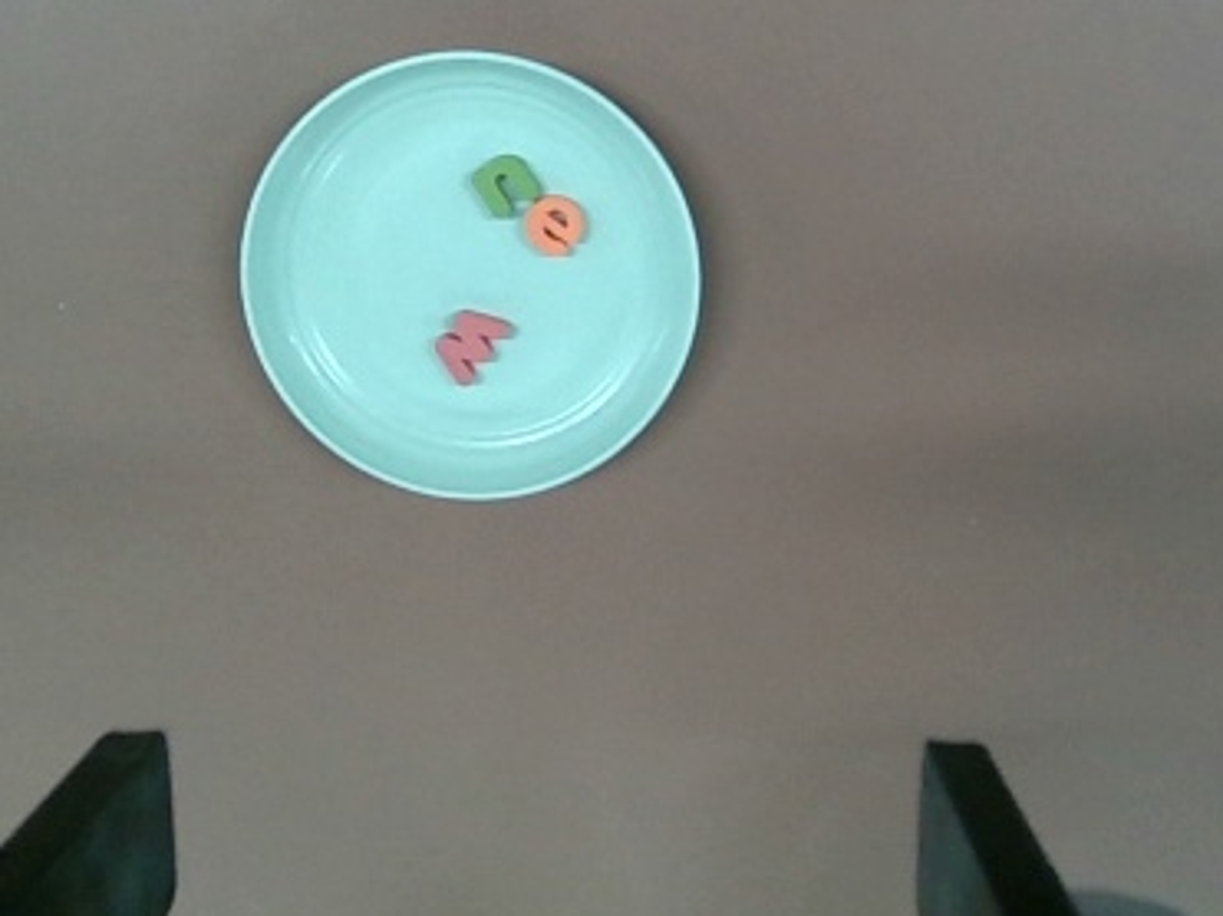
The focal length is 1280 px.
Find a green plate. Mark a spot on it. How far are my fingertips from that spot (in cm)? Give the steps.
Where the fingertips would meet: at (557, 769), depth ≈ 16.4 cm
Green plate: at (341, 403), depth ≈ 57.9 cm
Ahead = object depth - fingertip depth = 57.9 - 16.4 = 41.5 cm
Right of the fingertips ≈ -12.5 cm
Down from the fingertips ≈ -1.5 cm
Total distance = sqrt(ahead^2 + right^2 + down^2) = sqrt(41.5^2 + (-12.5)^2 + (-1.5)^2) = 43.4 cm
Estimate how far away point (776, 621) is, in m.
0.618
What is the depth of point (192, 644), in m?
0.623
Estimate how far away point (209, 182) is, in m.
0.568
